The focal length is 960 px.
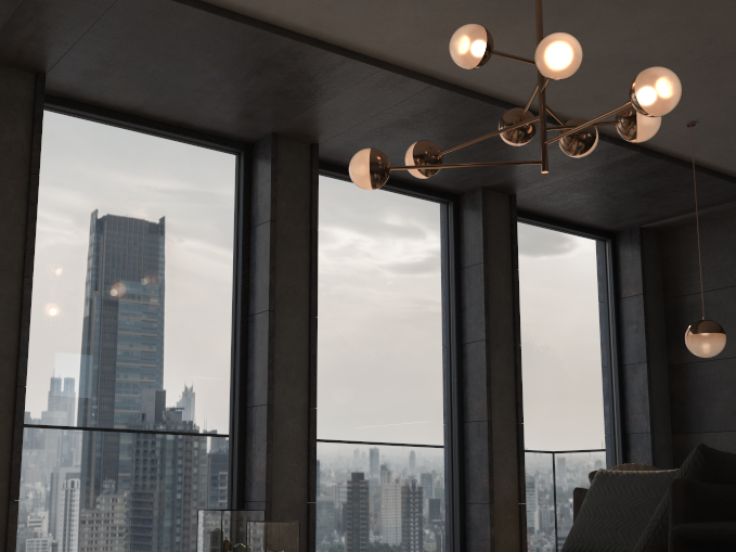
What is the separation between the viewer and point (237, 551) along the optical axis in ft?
11.9

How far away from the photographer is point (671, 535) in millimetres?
2414

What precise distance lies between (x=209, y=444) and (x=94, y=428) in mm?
774

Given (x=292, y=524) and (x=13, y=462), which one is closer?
(x=292, y=524)

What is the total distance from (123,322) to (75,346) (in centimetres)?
34

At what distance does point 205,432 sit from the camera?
5.97m

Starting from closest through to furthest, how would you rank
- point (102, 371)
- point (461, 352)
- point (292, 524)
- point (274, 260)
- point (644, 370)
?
point (292, 524) → point (102, 371) → point (274, 260) → point (461, 352) → point (644, 370)

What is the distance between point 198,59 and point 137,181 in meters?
1.06

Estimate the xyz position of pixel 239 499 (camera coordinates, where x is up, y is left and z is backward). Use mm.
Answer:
(-1419, 818, -5987)

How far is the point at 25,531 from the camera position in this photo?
5.17 meters

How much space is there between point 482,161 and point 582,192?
3.74ft

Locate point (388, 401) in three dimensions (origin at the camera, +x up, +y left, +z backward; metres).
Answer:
(-0.91, -0.15, -6.93)

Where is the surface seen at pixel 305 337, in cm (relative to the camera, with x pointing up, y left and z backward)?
(-41, 41, -625)

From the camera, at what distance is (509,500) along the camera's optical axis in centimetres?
712

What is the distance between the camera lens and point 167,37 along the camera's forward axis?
5049mm

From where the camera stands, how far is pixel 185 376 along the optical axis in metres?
5.96

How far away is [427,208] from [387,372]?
4.51 ft

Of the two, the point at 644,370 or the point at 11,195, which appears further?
the point at 644,370

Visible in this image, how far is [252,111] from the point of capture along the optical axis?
601 centimetres

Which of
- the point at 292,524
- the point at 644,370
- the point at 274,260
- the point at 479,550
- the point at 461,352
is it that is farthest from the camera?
the point at 644,370

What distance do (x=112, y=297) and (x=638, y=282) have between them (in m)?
4.82

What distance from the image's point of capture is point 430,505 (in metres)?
7.00

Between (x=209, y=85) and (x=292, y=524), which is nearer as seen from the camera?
(x=292, y=524)
